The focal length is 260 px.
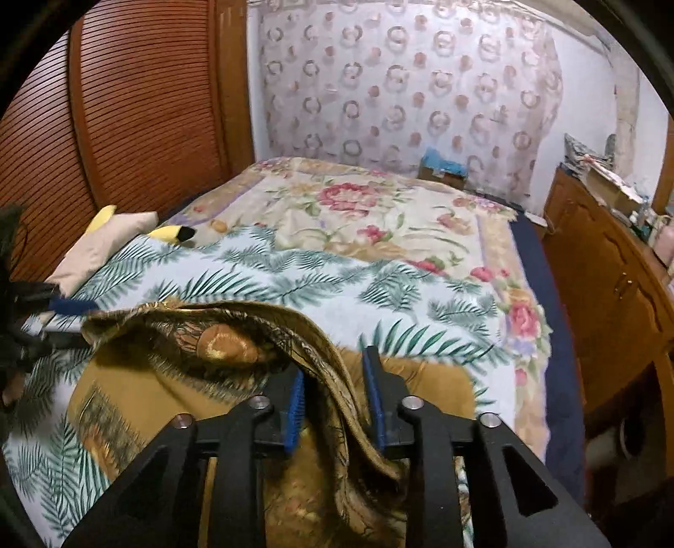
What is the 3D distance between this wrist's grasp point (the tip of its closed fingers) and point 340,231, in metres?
0.760

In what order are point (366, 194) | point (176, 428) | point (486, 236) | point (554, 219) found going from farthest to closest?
1. point (554, 219)
2. point (366, 194)
3. point (486, 236)
4. point (176, 428)

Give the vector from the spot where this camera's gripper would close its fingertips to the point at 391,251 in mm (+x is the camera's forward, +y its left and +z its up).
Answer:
(652, -166, 148)

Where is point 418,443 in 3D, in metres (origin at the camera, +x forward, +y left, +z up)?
(0.064, -0.024, -0.045)

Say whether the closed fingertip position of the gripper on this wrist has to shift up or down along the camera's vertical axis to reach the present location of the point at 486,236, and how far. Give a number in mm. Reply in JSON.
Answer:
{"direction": "up", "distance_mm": 236}

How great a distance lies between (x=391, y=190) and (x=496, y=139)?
3.422ft

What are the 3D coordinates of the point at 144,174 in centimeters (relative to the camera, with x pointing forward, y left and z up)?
(71.7, 72.9, 43.1)

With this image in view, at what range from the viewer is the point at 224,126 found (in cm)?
101.7

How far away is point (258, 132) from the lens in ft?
6.085

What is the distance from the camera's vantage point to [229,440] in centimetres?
6.1

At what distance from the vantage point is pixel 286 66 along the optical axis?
1.406 metres

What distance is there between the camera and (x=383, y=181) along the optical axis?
1.167 m

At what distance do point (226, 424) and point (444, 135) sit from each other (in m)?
1.944

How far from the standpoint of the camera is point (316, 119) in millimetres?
1672

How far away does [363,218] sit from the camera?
3.031 ft

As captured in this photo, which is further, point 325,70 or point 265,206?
point 325,70

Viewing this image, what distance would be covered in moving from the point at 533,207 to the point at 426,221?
1.354 metres

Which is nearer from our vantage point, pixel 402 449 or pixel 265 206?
pixel 402 449

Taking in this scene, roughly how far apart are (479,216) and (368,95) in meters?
1.200

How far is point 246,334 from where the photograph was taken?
132mm

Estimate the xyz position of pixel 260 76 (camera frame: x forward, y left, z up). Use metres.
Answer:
(1.492, 0.610, 1.680)

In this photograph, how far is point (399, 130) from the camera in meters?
1.555

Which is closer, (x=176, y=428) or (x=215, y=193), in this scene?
(x=176, y=428)

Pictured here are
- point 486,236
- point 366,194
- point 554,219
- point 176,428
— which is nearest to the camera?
point 176,428

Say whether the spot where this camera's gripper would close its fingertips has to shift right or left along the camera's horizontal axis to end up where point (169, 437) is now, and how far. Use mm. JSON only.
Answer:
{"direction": "left", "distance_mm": 51}

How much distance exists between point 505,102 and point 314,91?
1.360 m

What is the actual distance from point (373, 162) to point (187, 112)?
4.488 feet
